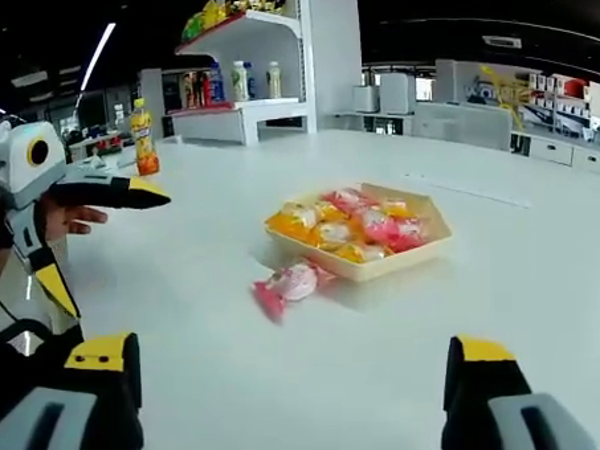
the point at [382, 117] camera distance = 244.4 centimetres.
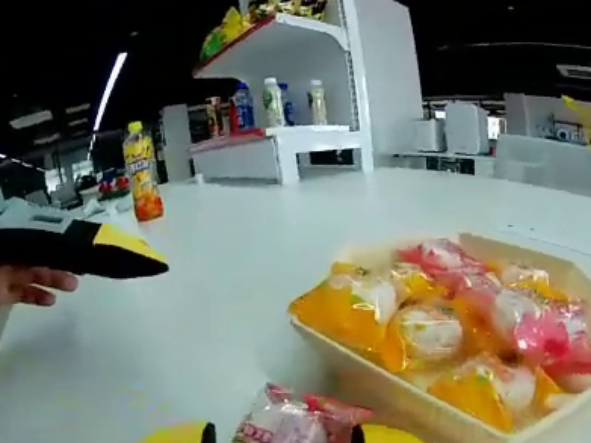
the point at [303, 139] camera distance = 92.7 centimetres.
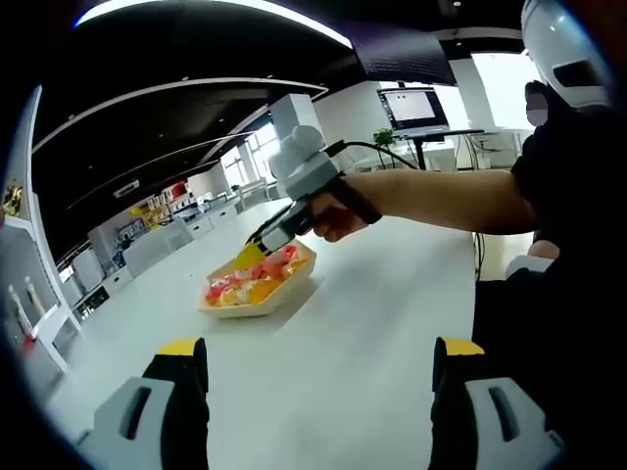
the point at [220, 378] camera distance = 16.5 centimetres.
